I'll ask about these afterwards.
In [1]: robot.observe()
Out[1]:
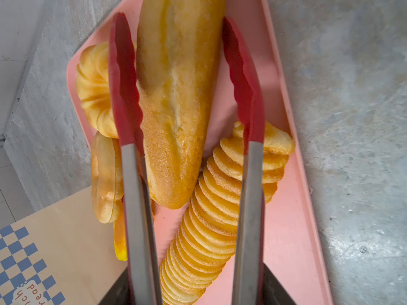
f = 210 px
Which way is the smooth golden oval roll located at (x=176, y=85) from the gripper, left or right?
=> The answer is left.
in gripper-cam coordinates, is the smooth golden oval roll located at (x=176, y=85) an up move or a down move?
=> Go up to aim at the smooth golden oval roll located at (x=176, y=85).
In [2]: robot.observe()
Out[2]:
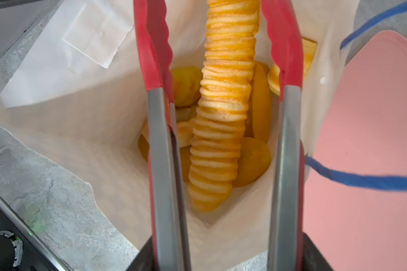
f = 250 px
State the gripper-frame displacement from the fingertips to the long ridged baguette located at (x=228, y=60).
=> That's 0.3 cm to the left, 0.9 cm up and 18.7 cm forward.
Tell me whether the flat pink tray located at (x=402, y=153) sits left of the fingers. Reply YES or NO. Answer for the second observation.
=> NO
